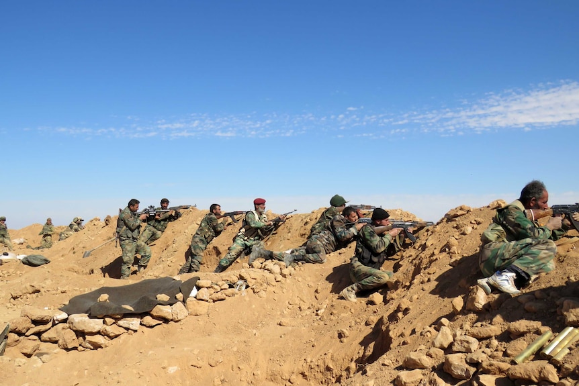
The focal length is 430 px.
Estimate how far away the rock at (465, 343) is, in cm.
360.4
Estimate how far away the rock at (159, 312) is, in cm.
650.4
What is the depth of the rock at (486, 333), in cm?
367.8
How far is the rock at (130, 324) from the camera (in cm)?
635.5
